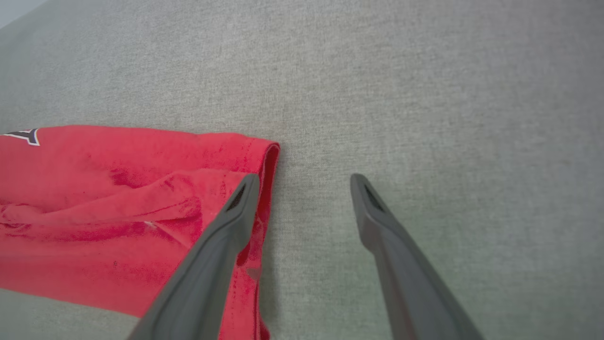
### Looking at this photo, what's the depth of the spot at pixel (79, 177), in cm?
Depth: 17.2cm.

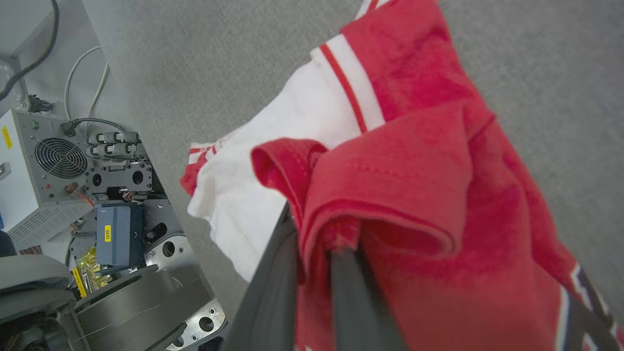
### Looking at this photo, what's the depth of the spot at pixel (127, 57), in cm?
Depth: 19.7cm.

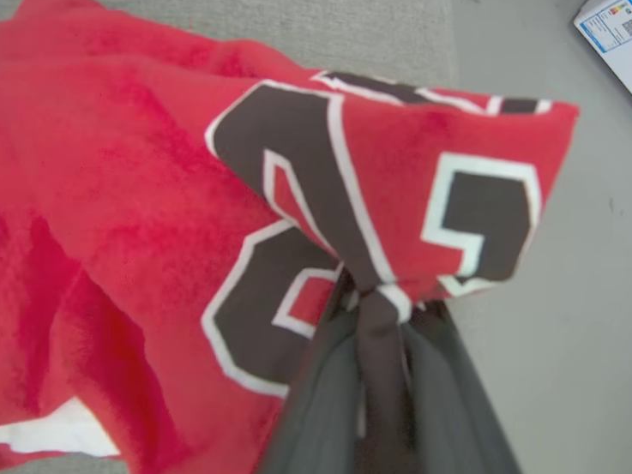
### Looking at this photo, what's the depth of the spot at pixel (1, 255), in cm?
Depth: 15.2cm.

